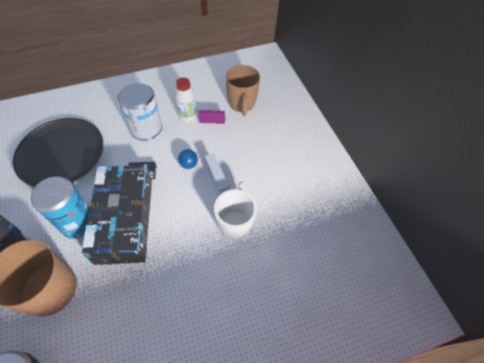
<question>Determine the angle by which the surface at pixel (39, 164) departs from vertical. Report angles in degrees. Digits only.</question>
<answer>90</answer>
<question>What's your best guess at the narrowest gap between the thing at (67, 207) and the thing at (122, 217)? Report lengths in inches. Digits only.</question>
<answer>0.4</answer>
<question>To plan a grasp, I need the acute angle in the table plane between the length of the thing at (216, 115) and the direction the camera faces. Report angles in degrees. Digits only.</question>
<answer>88</answer>
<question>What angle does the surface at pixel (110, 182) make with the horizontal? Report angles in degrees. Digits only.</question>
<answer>0</answer>
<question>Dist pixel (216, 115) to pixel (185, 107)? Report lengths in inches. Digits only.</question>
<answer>2.8</answer>
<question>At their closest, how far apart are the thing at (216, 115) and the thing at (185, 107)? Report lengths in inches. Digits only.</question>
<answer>0.4</answer>
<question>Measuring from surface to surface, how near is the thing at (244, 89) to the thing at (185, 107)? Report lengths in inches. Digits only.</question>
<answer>2.9</answer>
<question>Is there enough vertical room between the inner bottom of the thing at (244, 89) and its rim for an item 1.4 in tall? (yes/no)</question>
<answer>Yes.</answer>
